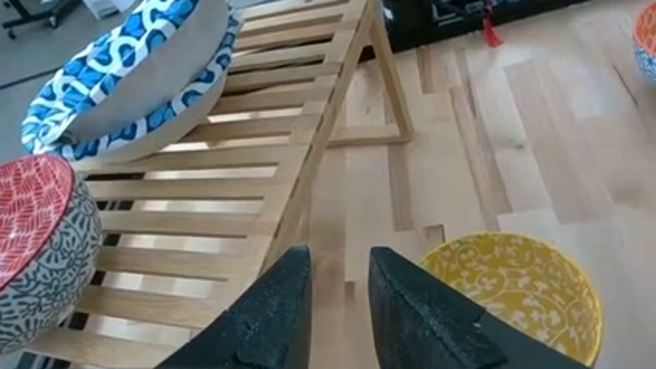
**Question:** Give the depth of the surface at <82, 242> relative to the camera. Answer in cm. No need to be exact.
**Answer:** It's roughly 24 centimeters from the lens.

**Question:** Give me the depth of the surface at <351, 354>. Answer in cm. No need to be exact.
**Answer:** The camera is 38 centimeters from the surface at <351, 354>.

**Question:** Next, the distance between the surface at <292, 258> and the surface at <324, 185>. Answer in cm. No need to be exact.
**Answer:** Close to 42 centimeters.

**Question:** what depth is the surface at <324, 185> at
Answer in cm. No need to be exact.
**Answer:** Roughly 52 centimeters from the viewpoint.

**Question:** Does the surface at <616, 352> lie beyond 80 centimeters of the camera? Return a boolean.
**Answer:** false

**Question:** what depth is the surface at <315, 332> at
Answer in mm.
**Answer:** Looks like 404 millimeters.

